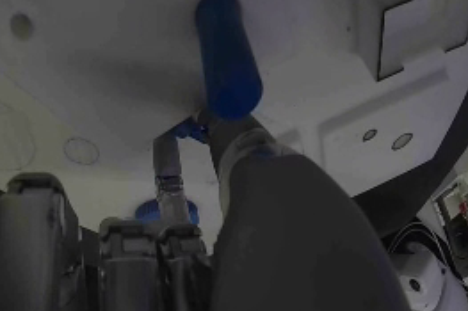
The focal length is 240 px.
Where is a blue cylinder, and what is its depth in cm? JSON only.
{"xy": [232, 80], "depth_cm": 5.9}
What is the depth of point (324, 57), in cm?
11.7
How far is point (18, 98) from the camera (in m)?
0.10
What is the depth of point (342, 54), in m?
0.12
